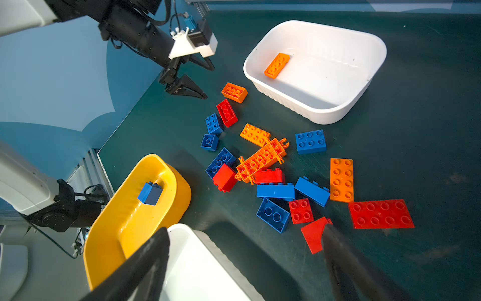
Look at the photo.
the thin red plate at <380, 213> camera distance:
22.4 cm
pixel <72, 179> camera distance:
63.9 cm
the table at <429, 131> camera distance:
25.3 cm
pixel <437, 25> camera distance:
30.9 cm
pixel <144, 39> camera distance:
29.0 cm
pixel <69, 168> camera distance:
65.7 cm
